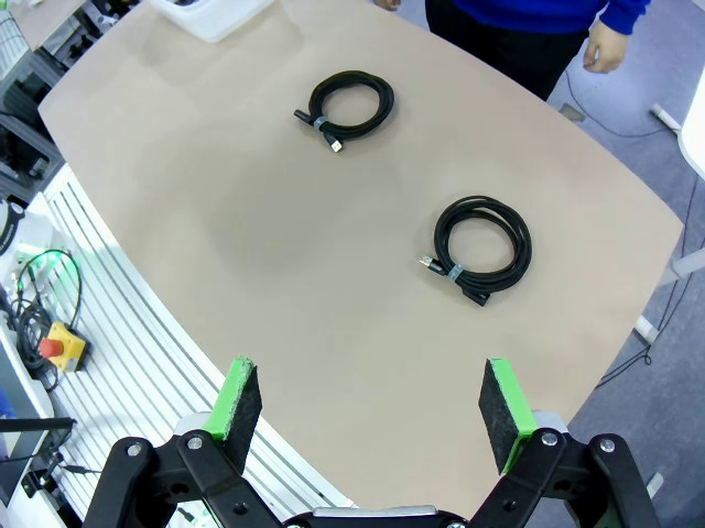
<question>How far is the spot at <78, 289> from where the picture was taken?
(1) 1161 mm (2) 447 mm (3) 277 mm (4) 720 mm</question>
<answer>4</answer>
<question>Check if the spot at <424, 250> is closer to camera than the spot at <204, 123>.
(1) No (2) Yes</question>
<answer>2</answer>
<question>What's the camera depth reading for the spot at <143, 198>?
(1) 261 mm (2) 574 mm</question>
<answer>2</answer>
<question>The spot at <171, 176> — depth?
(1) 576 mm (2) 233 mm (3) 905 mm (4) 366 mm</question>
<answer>1</answer>
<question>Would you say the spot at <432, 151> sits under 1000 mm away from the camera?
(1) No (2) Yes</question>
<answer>2</answer>
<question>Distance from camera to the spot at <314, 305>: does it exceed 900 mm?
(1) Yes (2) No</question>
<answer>2</answer>
